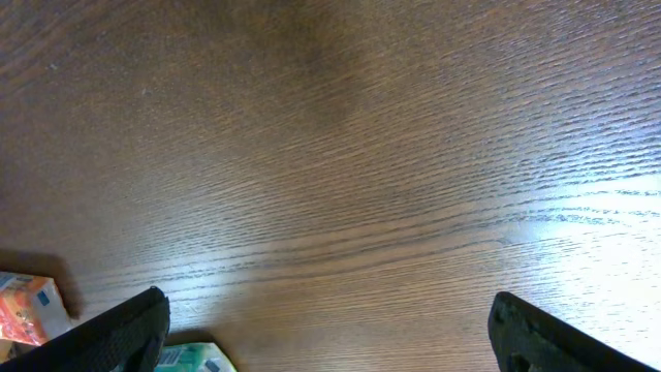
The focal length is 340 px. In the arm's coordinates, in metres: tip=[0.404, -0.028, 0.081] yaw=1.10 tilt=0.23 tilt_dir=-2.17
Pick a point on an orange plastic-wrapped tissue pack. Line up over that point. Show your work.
Orange plastic-wrapped tissue pack: at (35, 320)
Spot straight below the gripper: (366, 187)
Offset right in the image ≈ -0.250 m
Offset up in the image ≈ -0.130 m
Image right, in the arm's axes = (cos(yaw), sin(yaw)) = (cos(1.10), sin(1.10)) = (0.454, 0.891)
Image up, in the arm's axes = (-sin(yaw), cos(yaw)) = (-0.891, 0.454)
Move = offset right · image right + offset up · image up = -0.250 · (0.454, 0.891) + (-0.130) · (-0.891, 0.454) = (0.002, -0.282) m
Goal = tip + move = (0.404, -0.028) + (0.002, -0.282) = (0.406, -0.310) m
Length of the move = √(0.002² + (-0.282)²) = 0.282 m
Already lined up (within 0.02 m)? 0.282 ≥ 0.02, so no
